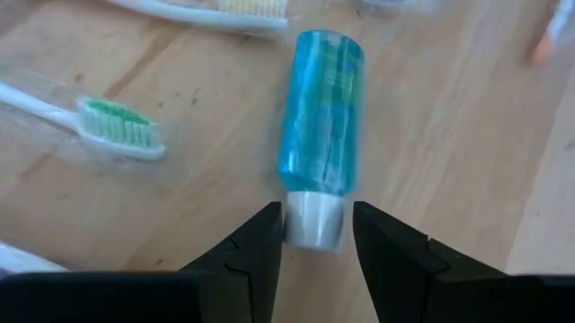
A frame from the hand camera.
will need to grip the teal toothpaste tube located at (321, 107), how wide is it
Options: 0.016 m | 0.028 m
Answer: 0.028 m
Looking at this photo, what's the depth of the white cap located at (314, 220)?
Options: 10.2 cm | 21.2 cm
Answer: 10.2 cm
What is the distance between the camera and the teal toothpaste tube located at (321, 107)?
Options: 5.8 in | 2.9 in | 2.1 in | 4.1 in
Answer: 4.1 in
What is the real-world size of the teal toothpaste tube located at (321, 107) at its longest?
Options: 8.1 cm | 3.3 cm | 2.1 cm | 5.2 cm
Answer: 8.1 cm
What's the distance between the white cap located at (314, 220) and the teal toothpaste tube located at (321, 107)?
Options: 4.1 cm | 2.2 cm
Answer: 4.1 cm
